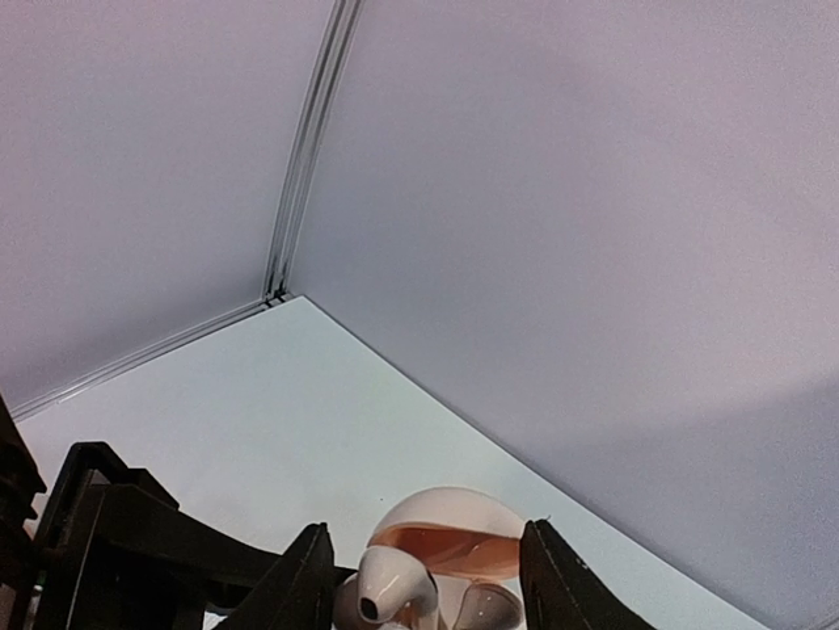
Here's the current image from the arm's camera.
Prompt: Please estimate the fingertips' distance from the pale earbud seen at 395,580. Answer in a sentence.
Response: The pale earbud seen at 395,580 is located 0.014 m from the end effector's fingertips.

